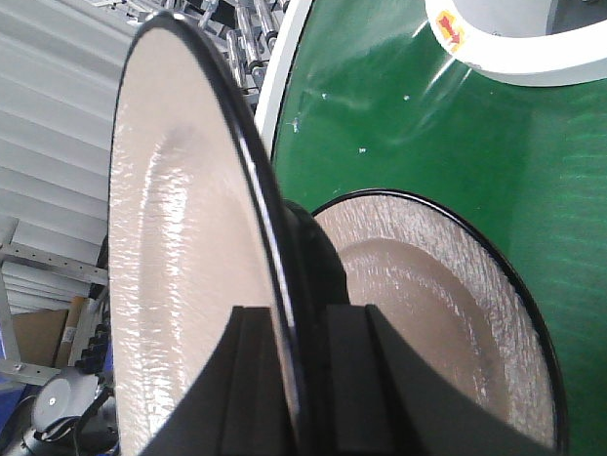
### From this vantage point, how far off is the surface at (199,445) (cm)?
about 7.3 centimeters

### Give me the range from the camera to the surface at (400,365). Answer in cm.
about 9.0 centimeters

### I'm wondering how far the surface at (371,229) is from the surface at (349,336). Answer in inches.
about 7.4 inches

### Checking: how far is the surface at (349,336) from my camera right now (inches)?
about 3.9 inches

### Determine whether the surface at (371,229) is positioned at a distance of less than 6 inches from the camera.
no

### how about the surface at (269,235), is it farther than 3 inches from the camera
yes

